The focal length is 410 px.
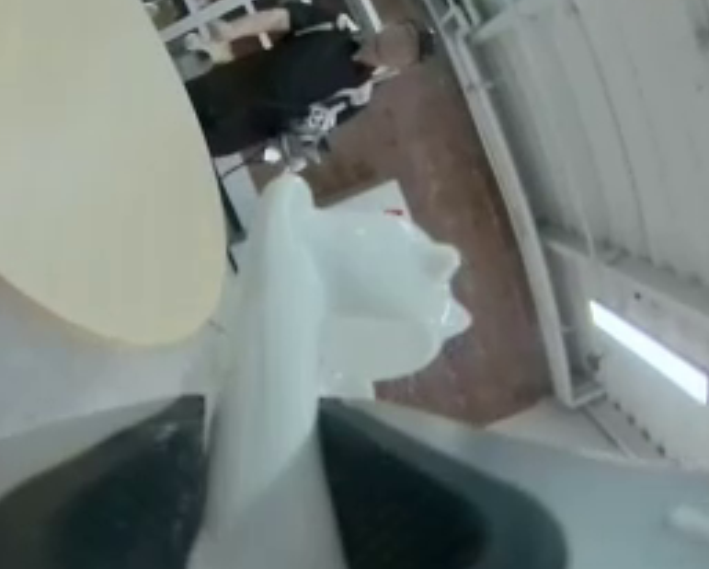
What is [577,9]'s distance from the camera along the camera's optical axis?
197.5 centimetres

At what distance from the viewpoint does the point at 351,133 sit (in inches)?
131.06

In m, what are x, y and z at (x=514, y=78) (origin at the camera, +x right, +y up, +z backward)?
(1.326, 1.549, -3.041)

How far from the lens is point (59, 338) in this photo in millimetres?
1092

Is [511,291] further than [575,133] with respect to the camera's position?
Yes

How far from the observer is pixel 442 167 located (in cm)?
353.1

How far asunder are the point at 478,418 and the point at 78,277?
15.105 ft

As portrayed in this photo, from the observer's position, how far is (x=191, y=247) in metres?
0.68

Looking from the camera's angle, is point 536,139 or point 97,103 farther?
point 536,139

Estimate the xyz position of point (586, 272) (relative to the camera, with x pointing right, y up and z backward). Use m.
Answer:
(1.916, 0.049, -3.413)

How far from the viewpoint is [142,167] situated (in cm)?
57.3

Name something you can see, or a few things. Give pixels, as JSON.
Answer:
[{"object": "dish", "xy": [293, 421]}]

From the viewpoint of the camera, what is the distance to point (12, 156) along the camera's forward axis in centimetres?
28.8

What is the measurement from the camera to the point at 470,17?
2830 mm

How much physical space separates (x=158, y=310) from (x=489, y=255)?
3677mm

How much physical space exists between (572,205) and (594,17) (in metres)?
1.57

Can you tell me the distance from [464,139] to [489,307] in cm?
157.2

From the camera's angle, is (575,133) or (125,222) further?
(575,133)
